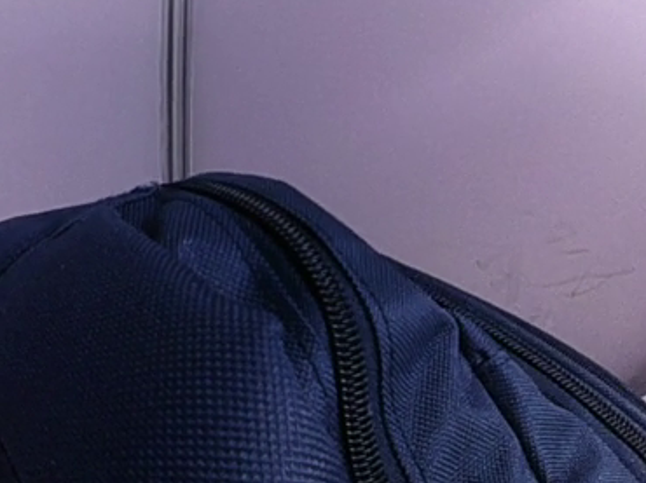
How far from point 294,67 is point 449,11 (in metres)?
0.211

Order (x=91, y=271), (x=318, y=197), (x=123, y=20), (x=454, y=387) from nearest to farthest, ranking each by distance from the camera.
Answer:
(x=91, y=271), (x=454, y=387), (x=123, y=20), (x=318, y=197)

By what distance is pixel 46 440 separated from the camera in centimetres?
7.3

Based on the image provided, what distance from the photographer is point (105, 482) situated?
0.219 ft

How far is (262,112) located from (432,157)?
0.232 meters

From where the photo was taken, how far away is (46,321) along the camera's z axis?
8.6 cm

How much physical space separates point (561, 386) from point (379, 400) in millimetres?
55

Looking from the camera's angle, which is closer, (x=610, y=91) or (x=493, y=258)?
(x=610, y=91)

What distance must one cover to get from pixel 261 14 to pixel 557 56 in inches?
14.44

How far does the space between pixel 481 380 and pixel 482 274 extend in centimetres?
65.2

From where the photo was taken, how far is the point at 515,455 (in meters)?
0.112

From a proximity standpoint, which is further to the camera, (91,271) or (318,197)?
(318,197)

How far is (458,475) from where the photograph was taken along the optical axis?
0.341ft

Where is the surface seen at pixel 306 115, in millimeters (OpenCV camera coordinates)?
(-20, -160, 775)

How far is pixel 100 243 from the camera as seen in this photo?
9.8 cm

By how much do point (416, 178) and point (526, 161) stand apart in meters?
0.138

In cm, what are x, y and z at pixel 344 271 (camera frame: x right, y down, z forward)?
(0.4, 0.5, 11.5)

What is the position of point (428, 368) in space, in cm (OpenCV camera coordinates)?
(2.0, 2.4, 11.5)

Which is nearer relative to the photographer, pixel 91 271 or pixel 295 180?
pixel 91 271

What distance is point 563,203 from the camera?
0.680 m

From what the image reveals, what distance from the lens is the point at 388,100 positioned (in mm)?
721

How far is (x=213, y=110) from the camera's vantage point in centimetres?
82.7

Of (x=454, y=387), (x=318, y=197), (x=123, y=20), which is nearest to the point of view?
(x=454, y=387)
